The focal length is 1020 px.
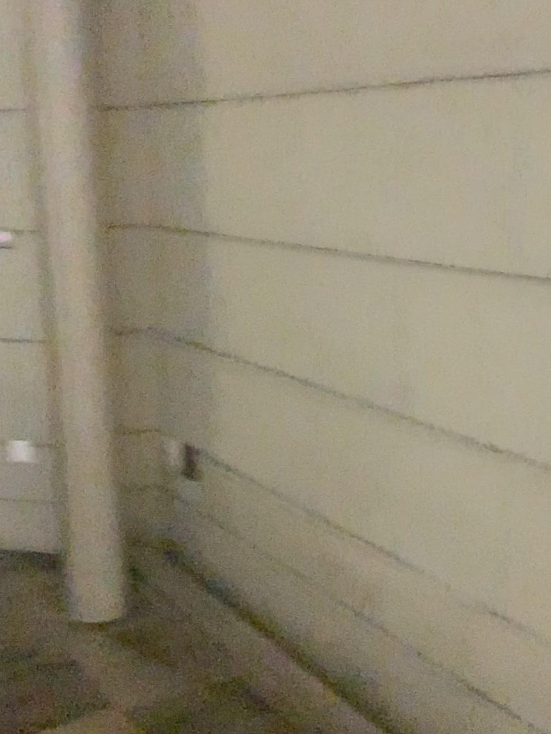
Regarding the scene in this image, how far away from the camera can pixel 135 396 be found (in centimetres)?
387

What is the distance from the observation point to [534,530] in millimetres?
2220

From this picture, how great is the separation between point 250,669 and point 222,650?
18cm

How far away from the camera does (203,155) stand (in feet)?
10.6

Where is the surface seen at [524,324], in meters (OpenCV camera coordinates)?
(0.52, -0.09, 2.17)

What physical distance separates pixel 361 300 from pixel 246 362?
2.10 feet

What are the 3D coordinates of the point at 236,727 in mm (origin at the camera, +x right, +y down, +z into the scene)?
(-104, 961, 2692)

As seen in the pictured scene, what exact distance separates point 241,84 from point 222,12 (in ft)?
0.75

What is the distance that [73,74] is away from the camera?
297 cm

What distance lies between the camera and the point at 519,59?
6.81ft

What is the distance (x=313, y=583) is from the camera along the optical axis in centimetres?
303

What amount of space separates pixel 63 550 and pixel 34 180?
1186 mm

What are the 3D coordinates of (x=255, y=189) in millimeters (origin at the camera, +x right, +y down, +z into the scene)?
(-58, -516, 2986)

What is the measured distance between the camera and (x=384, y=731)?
281 centimetres

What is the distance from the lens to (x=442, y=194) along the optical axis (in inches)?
91.5

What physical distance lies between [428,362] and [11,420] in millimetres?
1884

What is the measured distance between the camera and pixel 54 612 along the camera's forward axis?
3342 mm

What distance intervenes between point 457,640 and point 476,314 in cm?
81
